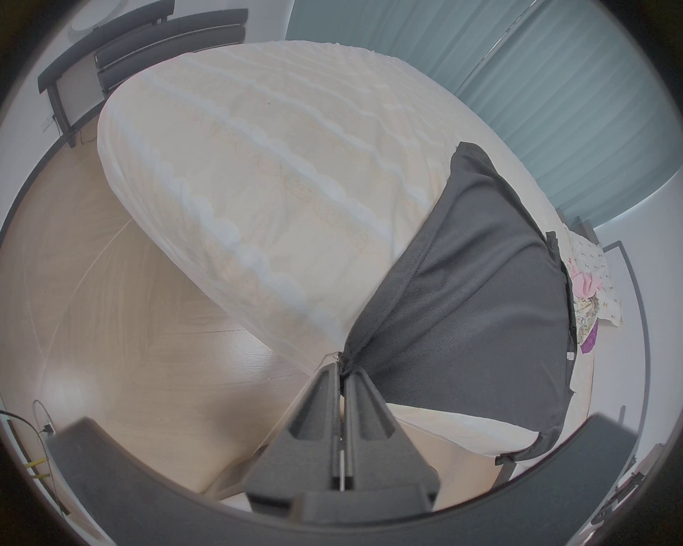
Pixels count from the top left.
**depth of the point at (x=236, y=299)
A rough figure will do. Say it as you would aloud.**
thirteen centimetres

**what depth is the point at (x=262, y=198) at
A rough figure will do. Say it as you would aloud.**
eleven centimetres

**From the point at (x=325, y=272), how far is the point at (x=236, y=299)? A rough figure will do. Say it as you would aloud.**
eight centimetres

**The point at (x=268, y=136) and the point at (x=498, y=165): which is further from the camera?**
the point at (x=498, y=165)

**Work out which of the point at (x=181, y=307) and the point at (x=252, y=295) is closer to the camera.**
the point at (x=252, y=295)

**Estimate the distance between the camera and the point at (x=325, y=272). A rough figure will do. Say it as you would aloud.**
eleven centimetres

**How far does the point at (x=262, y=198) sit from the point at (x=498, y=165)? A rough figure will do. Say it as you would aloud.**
sixty-one centimetres

